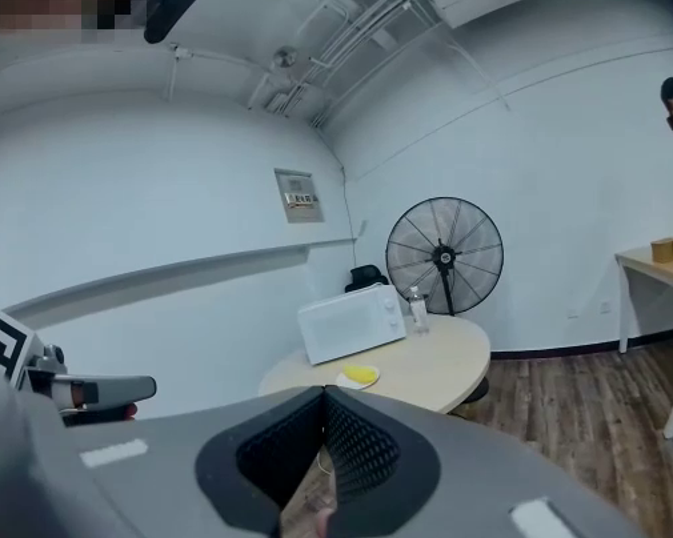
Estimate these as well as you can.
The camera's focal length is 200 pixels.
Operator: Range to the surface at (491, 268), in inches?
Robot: 44.6 in
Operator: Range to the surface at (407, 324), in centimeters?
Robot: 107.1 cm
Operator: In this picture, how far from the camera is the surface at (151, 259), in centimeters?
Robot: 95.3 cm
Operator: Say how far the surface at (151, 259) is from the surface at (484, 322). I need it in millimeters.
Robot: 2539 mm
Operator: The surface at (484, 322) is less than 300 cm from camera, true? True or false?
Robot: true
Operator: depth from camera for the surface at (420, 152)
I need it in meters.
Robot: 1.705 m
